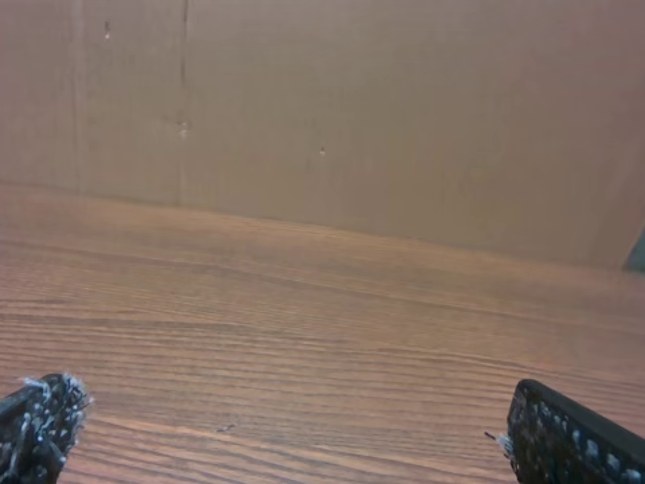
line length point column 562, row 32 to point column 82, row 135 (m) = 0.634
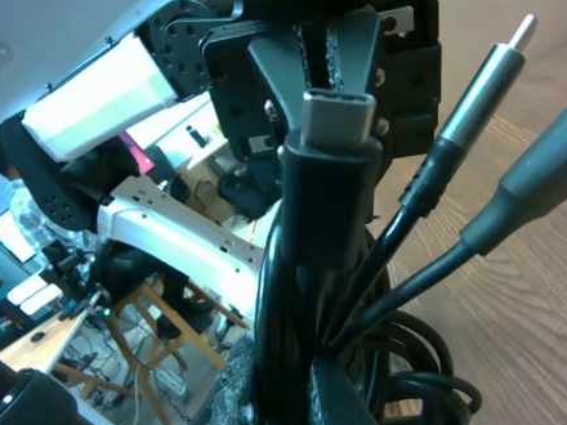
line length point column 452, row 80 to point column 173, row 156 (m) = 3.162
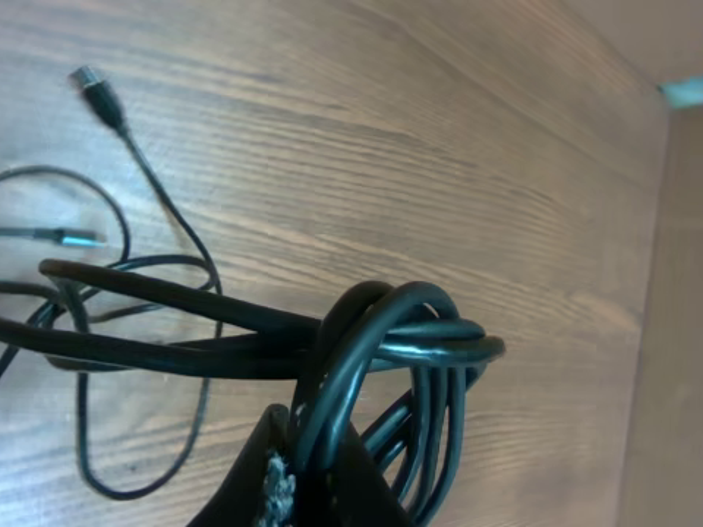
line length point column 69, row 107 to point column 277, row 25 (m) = 0.181
